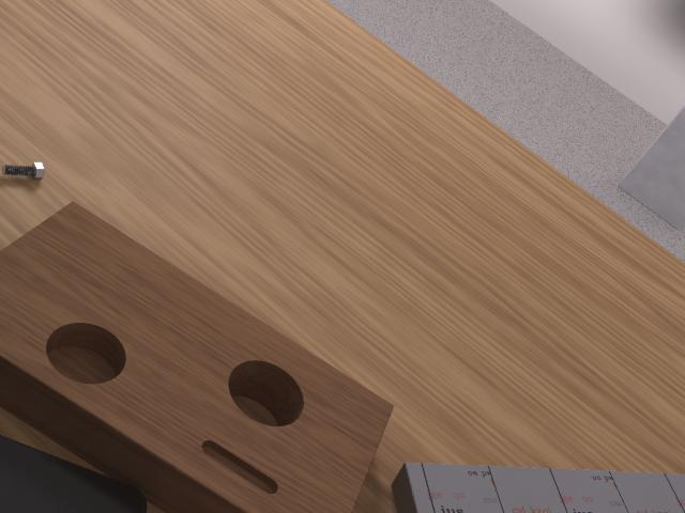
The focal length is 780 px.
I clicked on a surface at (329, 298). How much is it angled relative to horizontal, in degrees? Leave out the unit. 0
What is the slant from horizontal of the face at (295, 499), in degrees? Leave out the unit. 0
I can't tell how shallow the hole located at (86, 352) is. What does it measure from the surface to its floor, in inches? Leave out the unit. 0.7
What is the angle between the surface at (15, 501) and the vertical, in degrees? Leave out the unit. 90
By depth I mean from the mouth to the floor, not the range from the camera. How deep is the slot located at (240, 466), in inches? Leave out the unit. 0.2
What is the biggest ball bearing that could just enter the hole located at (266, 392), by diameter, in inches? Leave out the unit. 1.6
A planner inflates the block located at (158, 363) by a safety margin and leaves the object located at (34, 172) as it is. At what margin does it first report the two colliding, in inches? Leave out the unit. 1.9
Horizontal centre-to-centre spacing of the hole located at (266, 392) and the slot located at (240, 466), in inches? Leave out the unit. 1.9
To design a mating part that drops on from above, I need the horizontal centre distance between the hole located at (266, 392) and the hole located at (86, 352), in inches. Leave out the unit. 3.5
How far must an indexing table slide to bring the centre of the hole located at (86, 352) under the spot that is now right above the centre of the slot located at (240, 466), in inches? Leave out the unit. 3.4
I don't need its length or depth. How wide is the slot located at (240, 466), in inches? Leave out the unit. 0.3
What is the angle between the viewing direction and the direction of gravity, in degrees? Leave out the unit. 56
